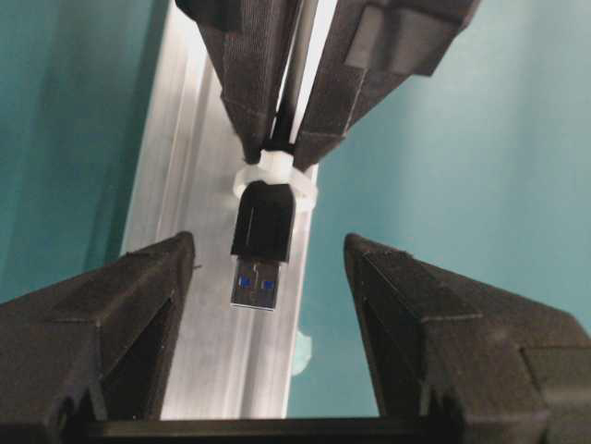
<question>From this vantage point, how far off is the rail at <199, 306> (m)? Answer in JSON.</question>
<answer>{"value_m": 0.192}</answer>
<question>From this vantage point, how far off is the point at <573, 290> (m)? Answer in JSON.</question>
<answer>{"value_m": 0.231}</answer>
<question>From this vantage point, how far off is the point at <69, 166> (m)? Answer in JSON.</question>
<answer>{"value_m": 0.213}</answer>
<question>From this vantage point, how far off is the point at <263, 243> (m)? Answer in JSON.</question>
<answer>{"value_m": 0.144}</answer>
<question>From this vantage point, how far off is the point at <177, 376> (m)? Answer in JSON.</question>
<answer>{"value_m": 0.188}</answer>
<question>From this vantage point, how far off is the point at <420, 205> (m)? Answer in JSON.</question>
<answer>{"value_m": 0.229}</answer>
